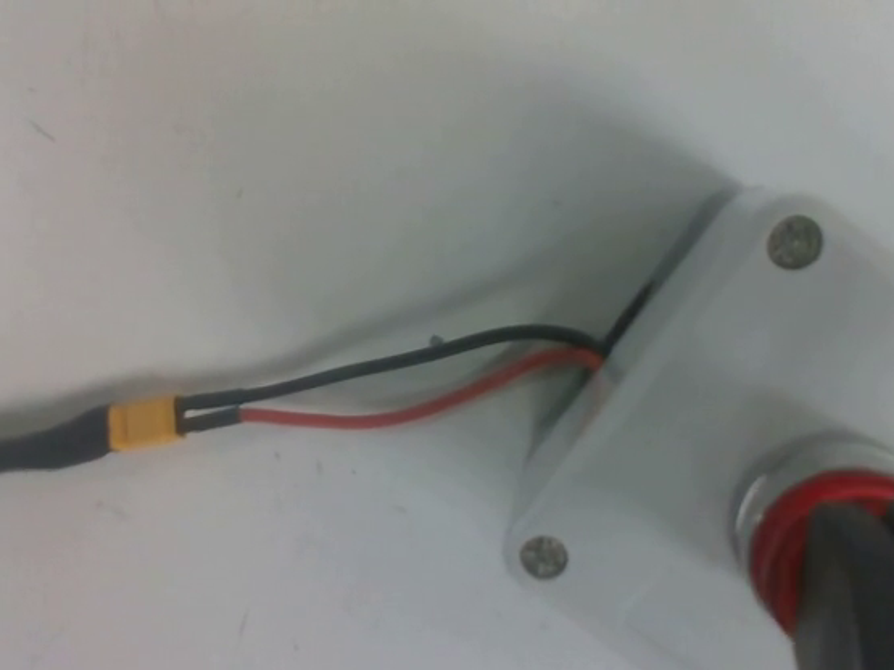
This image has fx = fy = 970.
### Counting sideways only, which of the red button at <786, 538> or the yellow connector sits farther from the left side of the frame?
the red button

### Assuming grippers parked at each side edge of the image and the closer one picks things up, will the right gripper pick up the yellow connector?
no

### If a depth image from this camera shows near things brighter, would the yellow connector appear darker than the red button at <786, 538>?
yes

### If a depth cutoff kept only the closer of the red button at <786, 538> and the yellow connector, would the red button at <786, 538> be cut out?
no

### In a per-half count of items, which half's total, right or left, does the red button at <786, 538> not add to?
left

